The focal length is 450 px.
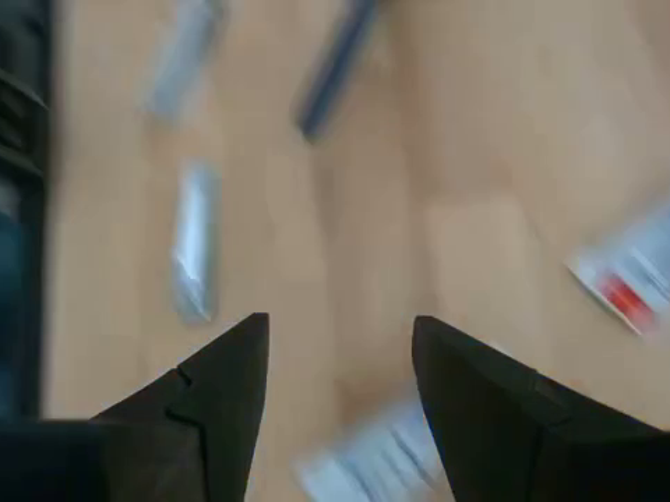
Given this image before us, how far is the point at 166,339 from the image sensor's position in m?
0.218

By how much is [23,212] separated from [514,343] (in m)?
0.261

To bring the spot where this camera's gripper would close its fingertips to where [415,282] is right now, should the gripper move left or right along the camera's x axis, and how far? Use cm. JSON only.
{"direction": "right", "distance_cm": 3.2}

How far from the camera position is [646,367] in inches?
7.46

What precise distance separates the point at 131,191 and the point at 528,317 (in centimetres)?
20.8

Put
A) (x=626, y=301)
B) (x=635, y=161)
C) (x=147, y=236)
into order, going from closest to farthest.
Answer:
(x=626, y=301) → (x=635, y=161) → (x=147, y=236)

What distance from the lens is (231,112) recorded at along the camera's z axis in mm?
245

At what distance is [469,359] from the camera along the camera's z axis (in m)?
0.081

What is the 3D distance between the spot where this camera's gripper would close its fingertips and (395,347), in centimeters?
10.0

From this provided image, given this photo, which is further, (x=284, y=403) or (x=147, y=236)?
(x=147, y=236)

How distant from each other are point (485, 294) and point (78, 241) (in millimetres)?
210

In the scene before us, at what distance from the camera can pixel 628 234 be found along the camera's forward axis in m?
0.194

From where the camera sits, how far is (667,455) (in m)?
0.042

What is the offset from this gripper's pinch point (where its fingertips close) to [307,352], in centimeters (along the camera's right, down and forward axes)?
(-1.7, 2.7, 9.9)

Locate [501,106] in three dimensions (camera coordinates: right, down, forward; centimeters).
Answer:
(8.0, -7.0, 22.5)

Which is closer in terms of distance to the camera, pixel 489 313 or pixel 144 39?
pixel 489 313

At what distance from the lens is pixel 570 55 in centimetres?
22.7

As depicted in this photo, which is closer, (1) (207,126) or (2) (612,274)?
(2) (612,274)

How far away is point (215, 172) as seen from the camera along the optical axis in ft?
0.780

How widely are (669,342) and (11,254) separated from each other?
32.2 centimetres

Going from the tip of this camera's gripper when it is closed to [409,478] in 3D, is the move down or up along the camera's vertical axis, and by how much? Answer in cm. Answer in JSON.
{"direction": "down", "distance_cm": 6.9}

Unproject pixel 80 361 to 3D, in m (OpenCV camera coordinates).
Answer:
(-0.130, 0.056, 0.222)

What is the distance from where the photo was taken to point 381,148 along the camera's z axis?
0.749 ft

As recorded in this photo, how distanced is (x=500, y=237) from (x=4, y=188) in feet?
0.849

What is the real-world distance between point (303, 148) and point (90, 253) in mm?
128

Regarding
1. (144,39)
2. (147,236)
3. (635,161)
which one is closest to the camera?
(635,161)

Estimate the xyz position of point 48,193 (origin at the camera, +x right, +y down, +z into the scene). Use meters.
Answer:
(-0.160, -0.032, 0.242)
